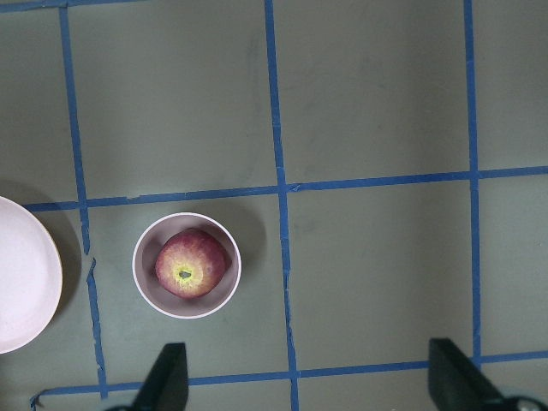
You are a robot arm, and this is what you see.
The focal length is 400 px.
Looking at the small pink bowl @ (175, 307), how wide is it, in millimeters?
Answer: Something like 123 mm.
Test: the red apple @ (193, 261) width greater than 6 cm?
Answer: Yes.
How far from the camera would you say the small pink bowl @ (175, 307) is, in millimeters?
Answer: Its depth is about 466 mm.
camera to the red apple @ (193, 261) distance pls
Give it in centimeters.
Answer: 44.8 cm from the camera.
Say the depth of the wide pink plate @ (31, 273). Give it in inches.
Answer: Somewhere near 19.3 in.
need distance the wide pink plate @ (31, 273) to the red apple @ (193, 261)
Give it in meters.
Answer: 0.215 m or so.
